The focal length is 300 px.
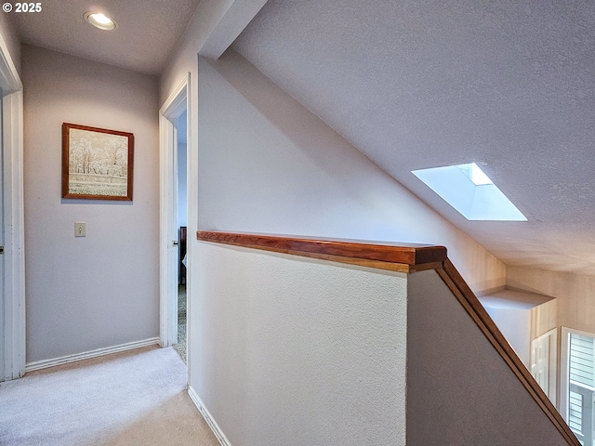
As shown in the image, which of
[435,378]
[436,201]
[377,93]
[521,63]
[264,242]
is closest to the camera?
[435,378]

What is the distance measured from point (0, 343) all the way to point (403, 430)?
254cm

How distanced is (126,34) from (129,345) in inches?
88.7

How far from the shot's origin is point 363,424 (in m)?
0.70

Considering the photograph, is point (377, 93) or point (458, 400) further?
point (377, 93)

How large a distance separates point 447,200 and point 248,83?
6.35 feet

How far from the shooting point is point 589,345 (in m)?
3.23

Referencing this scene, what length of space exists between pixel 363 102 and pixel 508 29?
0.83m

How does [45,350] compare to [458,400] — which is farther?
[45,350]

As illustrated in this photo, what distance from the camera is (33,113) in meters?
2.04

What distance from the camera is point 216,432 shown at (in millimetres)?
1484

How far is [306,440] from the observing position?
0.89 metres

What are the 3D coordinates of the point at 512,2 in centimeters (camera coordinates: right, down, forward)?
(82, -84, 114)

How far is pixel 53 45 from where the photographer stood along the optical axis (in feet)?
6.67

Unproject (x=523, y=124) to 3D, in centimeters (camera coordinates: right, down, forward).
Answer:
(119, -52, 159)

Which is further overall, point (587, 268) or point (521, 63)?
point (587, 268)

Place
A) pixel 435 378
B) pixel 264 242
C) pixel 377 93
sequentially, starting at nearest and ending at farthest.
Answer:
pixel 435 378
pixel 264 242
pixel 377 93

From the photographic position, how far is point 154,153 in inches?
98.7

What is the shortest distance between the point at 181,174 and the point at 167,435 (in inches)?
161

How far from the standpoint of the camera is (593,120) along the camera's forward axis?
1401 millimetres

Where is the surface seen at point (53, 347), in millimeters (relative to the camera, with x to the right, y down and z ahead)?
(-1744, 894, 2156)

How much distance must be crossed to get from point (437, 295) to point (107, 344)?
8.48 feet

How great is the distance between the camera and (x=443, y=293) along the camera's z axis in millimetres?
673
